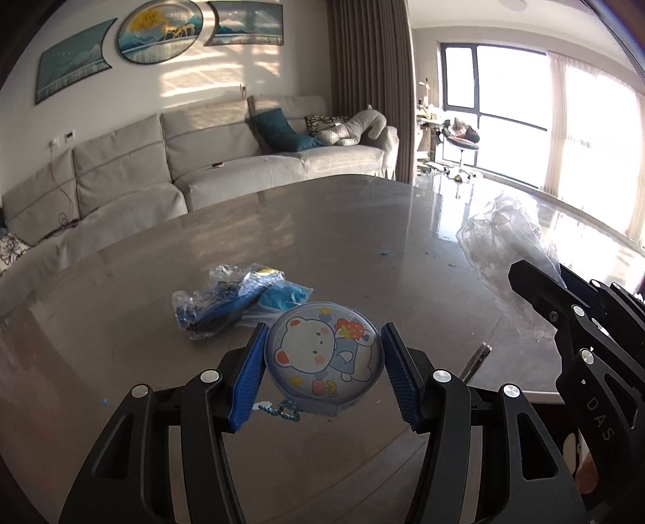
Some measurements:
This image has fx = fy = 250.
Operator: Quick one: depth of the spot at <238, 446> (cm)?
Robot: 14.4
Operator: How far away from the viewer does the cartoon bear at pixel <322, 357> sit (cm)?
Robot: 10.2
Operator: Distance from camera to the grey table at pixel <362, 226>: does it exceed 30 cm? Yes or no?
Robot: Yes.
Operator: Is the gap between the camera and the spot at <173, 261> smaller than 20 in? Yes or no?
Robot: Yes.
